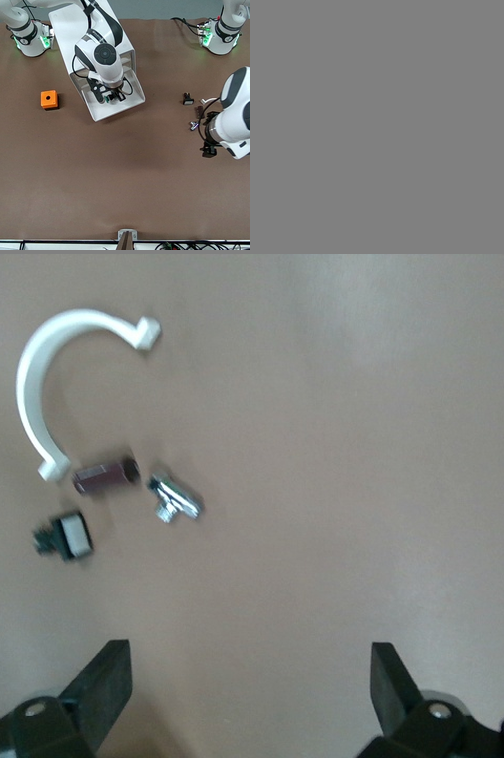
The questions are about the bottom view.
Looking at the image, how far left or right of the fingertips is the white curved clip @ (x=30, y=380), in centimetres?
Close to 24.7 centimetres to the left.

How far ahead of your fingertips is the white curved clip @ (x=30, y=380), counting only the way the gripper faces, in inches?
Still 10.7 inches.

